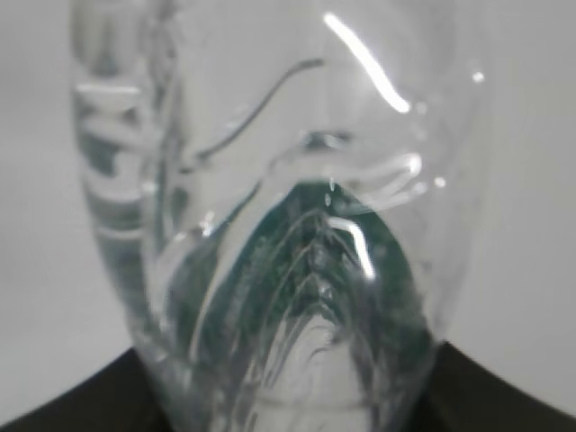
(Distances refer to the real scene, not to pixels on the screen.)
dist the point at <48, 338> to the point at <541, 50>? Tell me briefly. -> It comes to 0.494m.
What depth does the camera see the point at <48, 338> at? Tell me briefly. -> Depth: 0.414m.
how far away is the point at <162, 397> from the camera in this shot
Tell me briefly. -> The point at <162, 397> sits about 0.068m away.
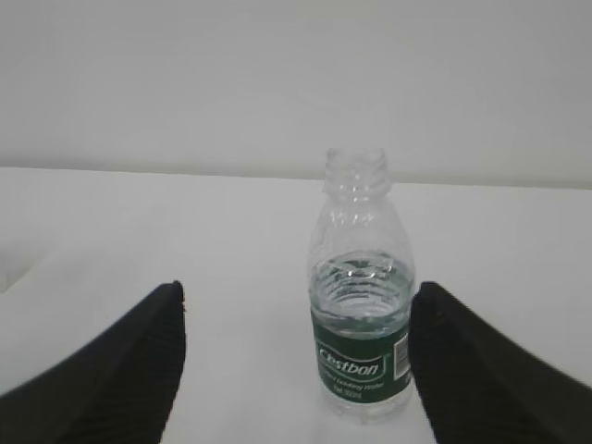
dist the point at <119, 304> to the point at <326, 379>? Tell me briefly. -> It comes to 0.214m.
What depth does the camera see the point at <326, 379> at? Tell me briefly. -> Depth: 0.252m.
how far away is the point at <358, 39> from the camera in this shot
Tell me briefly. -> The point at <358, 39> sits about 0.464m away.
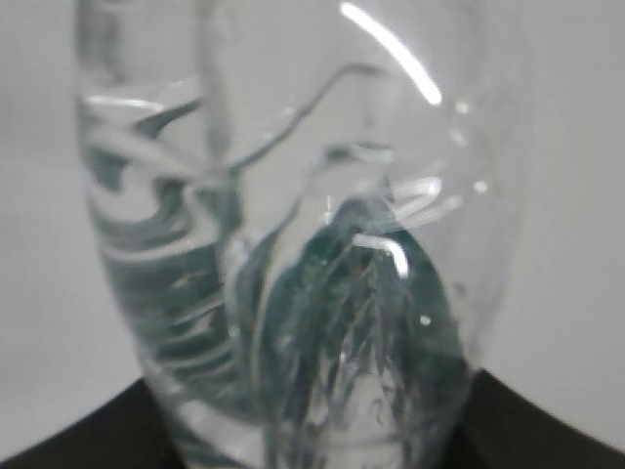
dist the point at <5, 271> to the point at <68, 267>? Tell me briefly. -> It comes to 0.053m.
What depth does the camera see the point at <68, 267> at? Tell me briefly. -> Depth: 0.379m.
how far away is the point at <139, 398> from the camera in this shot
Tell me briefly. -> The point at <139, 398> sits about 0.076m away.
